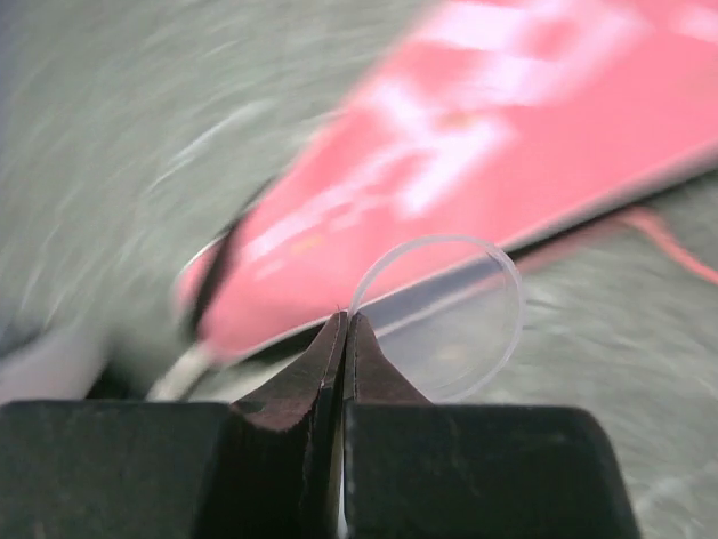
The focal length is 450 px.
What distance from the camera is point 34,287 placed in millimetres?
580

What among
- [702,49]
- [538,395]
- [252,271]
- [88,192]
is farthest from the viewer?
[88,192]

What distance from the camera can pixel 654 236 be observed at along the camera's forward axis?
0.260 meters

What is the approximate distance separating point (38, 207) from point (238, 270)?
375 mm

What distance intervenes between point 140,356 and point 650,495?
47.1 cm

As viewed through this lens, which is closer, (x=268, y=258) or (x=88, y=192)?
(x=268, y=258)

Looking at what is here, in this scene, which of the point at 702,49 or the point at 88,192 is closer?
the point at 702,49

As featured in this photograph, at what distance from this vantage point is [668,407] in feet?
0.872

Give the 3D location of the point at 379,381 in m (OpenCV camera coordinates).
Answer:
(0.004, 0.022, 0.088)

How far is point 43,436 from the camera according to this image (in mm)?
32

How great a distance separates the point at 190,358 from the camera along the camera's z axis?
419 millimetres

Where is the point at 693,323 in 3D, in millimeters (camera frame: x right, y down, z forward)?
(198, 32, 259)

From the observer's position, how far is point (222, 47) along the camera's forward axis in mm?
421

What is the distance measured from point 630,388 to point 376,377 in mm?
254

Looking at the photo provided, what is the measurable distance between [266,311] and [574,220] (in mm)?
230

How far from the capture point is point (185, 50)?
44.4 centimetres

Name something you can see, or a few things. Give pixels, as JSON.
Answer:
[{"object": "thin clear round lid", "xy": [443, 322]}]

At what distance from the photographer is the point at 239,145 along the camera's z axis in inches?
16.32
